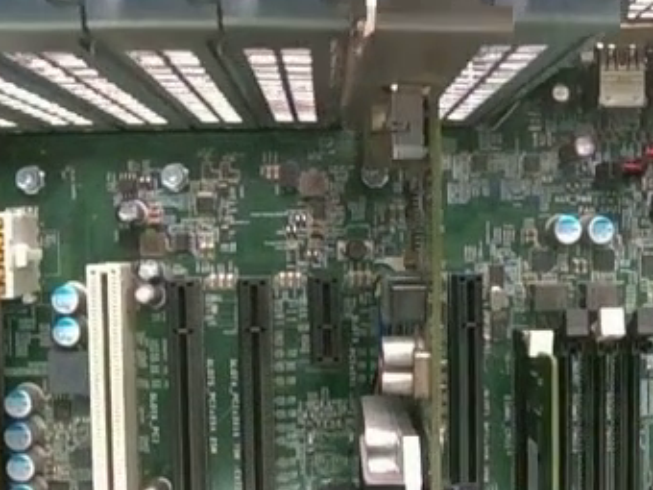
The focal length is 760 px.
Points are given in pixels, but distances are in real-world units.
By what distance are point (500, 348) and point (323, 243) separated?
6.1 cm

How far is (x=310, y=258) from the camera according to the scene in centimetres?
22.3

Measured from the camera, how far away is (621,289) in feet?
0.727

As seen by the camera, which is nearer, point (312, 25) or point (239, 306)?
point (312, 25)

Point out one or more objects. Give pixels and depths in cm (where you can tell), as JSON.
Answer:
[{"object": "green motherboard", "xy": [300, 202], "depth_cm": 22.3}, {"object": "gpu", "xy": [398, 423]}]

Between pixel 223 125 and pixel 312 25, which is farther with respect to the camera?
pixel 223 125

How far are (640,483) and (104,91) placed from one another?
18.5cm

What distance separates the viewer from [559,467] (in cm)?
22.1

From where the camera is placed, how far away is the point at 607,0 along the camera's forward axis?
115 millimetres

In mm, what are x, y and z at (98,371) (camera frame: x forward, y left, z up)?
(211, 63, -35)

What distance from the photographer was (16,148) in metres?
0.223

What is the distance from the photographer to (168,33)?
118mm

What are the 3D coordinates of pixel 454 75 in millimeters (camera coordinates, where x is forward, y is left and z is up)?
(141, -24, 32)

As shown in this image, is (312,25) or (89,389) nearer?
(312,25)

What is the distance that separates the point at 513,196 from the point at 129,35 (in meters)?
0.136

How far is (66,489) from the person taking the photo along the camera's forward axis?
0.730 feet

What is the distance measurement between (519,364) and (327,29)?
13.5cm

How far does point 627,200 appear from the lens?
222mm
